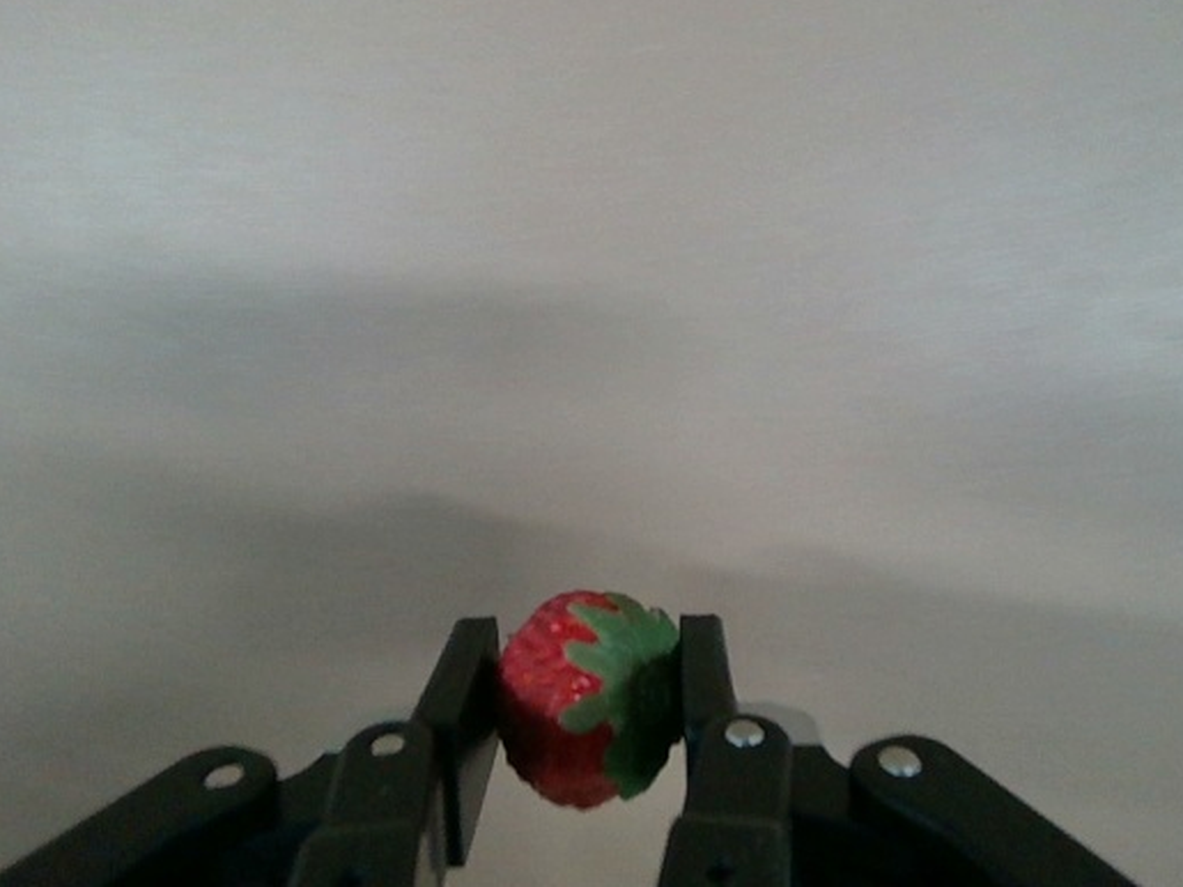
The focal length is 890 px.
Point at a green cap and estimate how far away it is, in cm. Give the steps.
Pixel: (584, 706)
Edge pixels: (620, 594), (620, 789)
Size in pixels = 789 - 594 = 195 px
Physical size ≈ 3.0 cm
Distance = focal length × physical size / size in pixels = 890 × 3.0 / 195 = 13.7 cm
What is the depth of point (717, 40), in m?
0.220
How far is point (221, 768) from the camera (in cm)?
10.7
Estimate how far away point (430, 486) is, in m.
0.230
